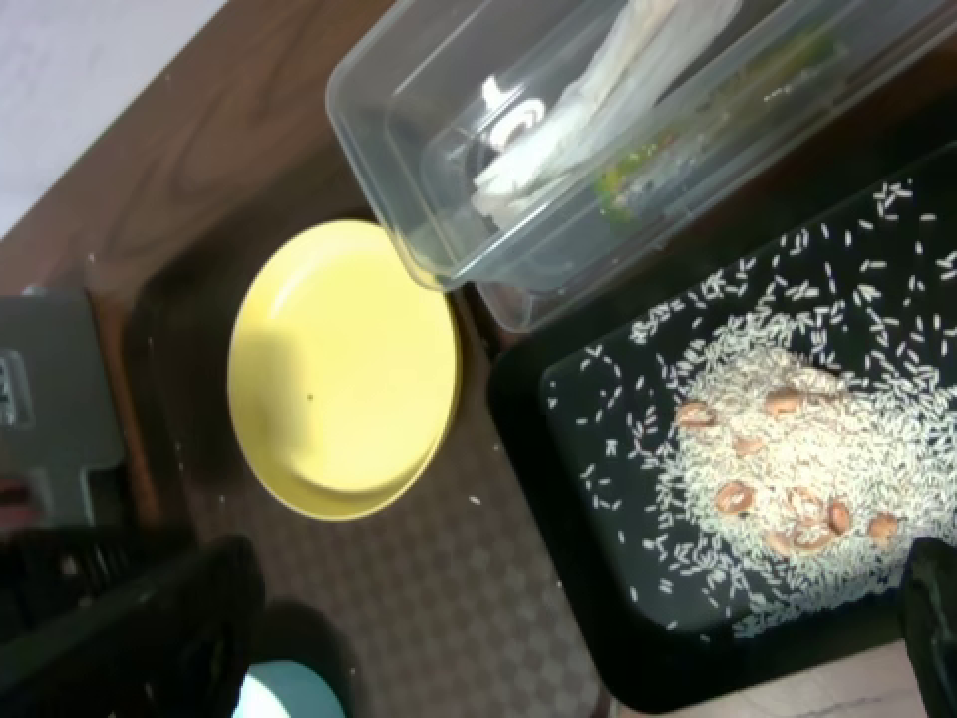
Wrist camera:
How far is the black tray located at <664, 669> in front of your fingers, counting only the direction they point? Report lengths in cm.

15.5 centimetres

I'm aiming for the black tray located at <664, 669>: left or right from here?

right

In the image, to point at the black tray located at <664, 669>, up or down for the end effector?

down

